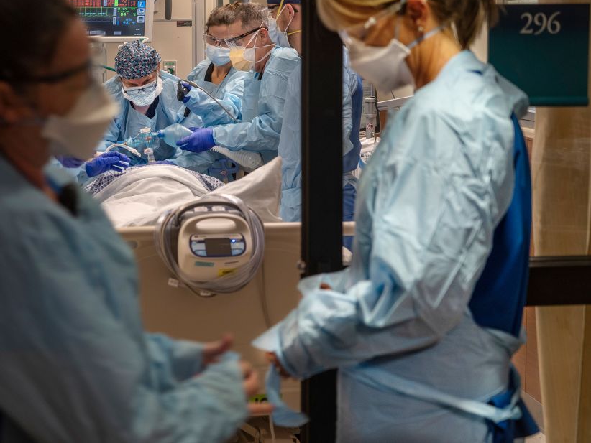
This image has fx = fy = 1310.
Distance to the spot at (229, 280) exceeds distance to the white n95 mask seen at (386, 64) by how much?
about 2.1 ft
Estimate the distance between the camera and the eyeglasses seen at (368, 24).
about 9.1 ft
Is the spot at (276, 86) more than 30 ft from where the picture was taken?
no
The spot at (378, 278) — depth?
about 8.8 ft
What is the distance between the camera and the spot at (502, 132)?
about 8.9 ft
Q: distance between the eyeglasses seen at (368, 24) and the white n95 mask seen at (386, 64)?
about 0.3 ft
